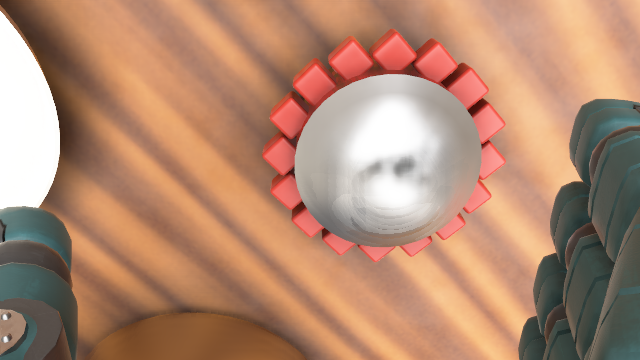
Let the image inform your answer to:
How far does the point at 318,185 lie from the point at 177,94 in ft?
0.342

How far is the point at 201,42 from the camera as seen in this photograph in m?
0.267

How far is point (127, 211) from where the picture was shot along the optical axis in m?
0.308

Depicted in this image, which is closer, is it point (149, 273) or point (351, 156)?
point (351, 156)

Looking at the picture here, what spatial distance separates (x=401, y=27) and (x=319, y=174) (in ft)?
0.318

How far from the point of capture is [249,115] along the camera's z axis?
284 mm

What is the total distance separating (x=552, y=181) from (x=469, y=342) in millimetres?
131

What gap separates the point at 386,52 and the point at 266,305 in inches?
7.68

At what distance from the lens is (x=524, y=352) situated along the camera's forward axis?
7.21 inches

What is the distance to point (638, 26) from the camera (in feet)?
0.876

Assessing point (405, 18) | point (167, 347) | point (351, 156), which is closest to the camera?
point (351, 156)

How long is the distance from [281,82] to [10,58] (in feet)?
0.454

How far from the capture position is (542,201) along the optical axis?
310mm

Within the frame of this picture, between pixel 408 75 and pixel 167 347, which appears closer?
pixel 408 75

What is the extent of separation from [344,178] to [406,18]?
10.1cm

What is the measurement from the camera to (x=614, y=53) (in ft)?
0.895

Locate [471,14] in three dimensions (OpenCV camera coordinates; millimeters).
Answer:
(80, -88, 263)

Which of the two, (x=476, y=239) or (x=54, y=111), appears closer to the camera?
(x=54, y=111)

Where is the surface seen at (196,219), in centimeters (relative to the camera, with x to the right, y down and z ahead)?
(-7.7, 2.5, 31.1)

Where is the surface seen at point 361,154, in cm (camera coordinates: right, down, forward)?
(1.8, -1.1, 21.5)

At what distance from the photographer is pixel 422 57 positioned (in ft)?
0.747

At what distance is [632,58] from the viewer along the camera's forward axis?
0.274m

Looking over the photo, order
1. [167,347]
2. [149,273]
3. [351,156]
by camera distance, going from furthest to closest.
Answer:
[149,273]
[167,347]
[351,156]
